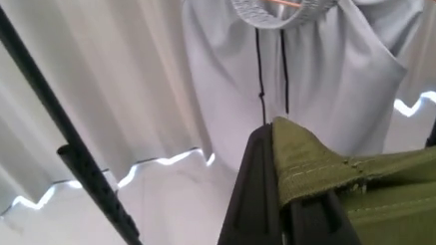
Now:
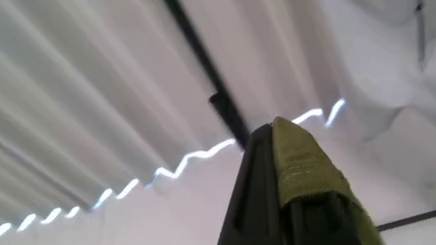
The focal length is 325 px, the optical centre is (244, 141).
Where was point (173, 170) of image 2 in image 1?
[35, 201]
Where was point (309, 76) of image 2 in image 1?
[194, 118]
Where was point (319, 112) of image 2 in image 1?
[200, 151]
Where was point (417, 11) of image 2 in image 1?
[261, 97]
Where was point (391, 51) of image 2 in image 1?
[245, 123]
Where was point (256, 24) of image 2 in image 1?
[145, 61]
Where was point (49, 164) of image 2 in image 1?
out of view
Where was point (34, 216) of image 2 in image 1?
out of view
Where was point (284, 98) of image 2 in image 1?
[169, 135]
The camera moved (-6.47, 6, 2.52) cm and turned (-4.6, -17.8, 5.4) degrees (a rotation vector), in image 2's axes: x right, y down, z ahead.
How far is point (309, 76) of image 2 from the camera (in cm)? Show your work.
In image 1: (194, 118)
Lens distortion: small
With the camera's turn undone = (194, 118) rotated by (4.6, 17.8, -5.4) degrees = (292, 91)
Parallax in x = 292 − 309 = -17 px
Pixels from centre = 292 − 244 = 48 px
Depth = (focal length × move right − pixels from centre × move ahead) ÷ parallax = (325 × (-6.47) − 48 × 2.52) ÷ (-17) = (-2102.75 − 120.96) ÷ (-17) = -2223.71 ÷ (-17) = 130.8 cm
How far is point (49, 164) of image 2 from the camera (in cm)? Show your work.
In image 1: out of view, so can't triangulate
Depth by eye ≈ 150.8 cm
